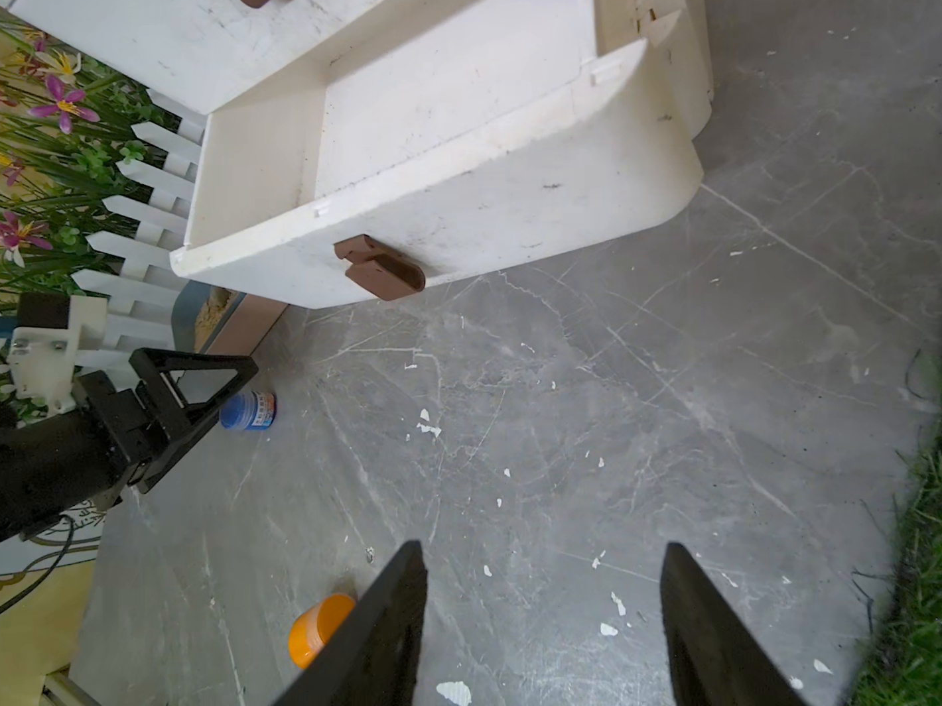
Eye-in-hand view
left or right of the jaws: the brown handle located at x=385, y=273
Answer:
Hmm, left.
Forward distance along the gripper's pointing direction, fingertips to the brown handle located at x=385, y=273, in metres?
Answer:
0.120 m forward.
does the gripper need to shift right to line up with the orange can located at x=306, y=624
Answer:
No
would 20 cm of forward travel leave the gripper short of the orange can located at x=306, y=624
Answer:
No
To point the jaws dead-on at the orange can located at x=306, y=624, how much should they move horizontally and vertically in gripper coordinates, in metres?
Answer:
Go 0.146 m left and 0.207 m down.
